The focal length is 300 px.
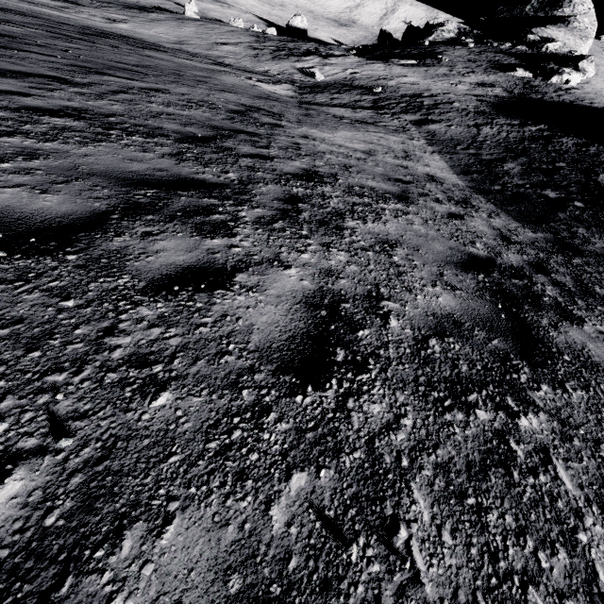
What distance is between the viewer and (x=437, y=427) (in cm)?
171

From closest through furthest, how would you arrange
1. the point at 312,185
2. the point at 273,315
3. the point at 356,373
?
the point at 356,373 → the point at 273,315 → the point at 312,185

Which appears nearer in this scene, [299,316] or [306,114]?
[299,316]

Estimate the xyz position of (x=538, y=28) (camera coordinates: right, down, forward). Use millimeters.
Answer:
(31606, -36527, 40375)

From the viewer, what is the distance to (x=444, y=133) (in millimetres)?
15242

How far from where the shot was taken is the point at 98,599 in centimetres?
90

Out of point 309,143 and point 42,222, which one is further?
point 309,143

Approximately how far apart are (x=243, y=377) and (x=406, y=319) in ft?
5.05

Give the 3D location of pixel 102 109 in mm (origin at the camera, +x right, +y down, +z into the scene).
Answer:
(-3622, -3485, 5480)

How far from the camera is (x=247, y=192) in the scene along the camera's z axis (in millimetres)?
3928

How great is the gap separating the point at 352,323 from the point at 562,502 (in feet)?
4.85

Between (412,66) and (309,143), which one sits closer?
(309,143)

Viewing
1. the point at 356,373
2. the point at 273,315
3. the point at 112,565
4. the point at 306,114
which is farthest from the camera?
the point at 306,114

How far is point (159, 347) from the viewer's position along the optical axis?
1.67 metres

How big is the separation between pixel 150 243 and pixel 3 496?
186 cm

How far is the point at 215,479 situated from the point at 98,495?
408 mm

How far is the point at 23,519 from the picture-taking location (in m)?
1.00

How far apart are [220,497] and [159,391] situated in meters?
0.58

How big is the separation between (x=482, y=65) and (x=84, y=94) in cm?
4212

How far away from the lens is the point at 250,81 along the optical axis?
16672 mm

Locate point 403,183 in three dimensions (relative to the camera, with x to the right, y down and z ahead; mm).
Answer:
(2492, -2909, 7418)

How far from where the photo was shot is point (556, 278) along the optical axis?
184 inches

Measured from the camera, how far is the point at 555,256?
5.90 meters
